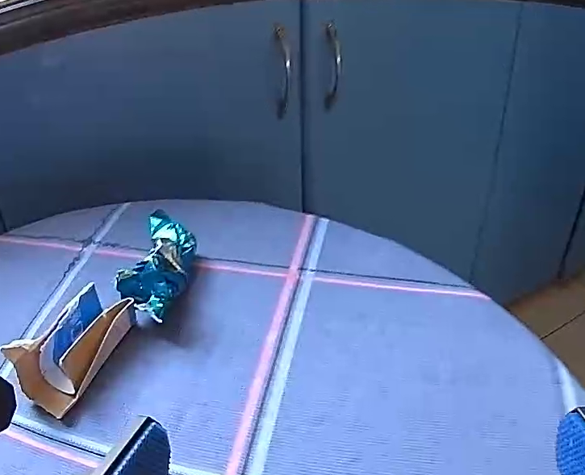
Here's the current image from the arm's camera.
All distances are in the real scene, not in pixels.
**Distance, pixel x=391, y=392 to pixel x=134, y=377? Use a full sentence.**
The 3D distance between pixel x=391, y=392 and pixel x=134, y=377 comes to 145 mm.

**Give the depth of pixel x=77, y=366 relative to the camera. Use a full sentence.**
Seen from the camera, pixel x=77, y=366 lies at a depth of 253 mm.

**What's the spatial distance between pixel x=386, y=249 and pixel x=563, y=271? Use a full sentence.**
The real-world distance between pixel x=386, y=249 and pixel x=563, y=271 is approximately 1032 mm.

